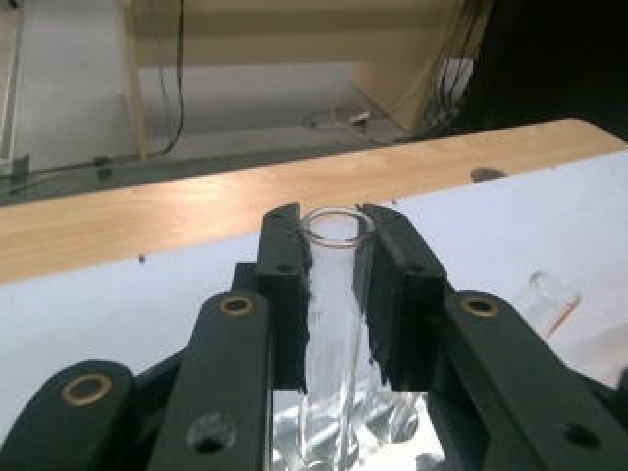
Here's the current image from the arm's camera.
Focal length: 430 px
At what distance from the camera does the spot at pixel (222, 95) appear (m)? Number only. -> 1.99
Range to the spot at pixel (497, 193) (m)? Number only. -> 0.39
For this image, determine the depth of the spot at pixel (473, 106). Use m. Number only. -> 1.43
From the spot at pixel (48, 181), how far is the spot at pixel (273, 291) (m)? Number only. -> 1.54
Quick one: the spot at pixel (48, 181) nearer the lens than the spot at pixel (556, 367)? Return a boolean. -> false
